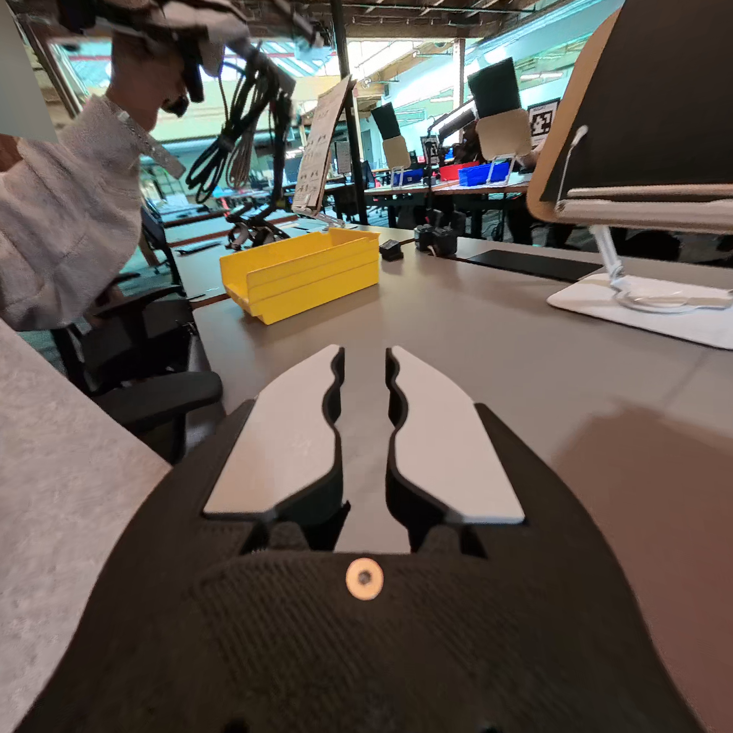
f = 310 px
<question>Give me the depth of the point at <80, 339>. [cm] Tell me briefly.</question>
<answer>In camera coordinates, the point at <80, 339> has a depth of 116.3 centimetres.</answer>
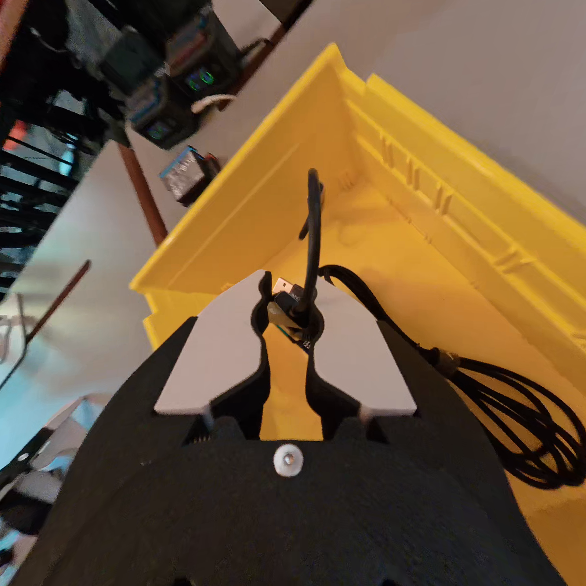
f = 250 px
<question>Give me the depth of the point at <373, 253>. [cm] Tell me briefly.</question>
<answer>In camera coordinates, the point at <373, 253> has a depth of 21.2 centimetres.</answer>
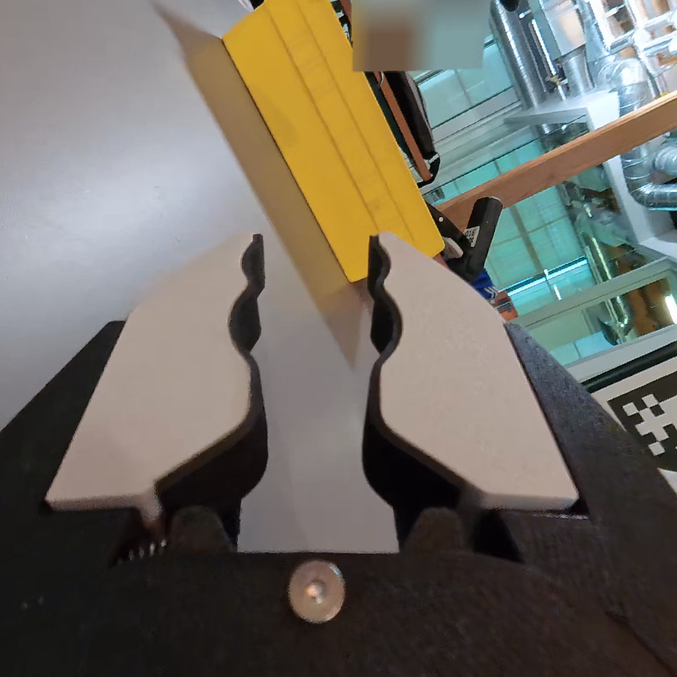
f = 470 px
<question>Give me the depth of the point at <113, 289>. [cm] Tell me briefly.</question>
<answer>In camera coordinates, the point at <113, 289> has a depth of 14.6 centimetres.</answer>
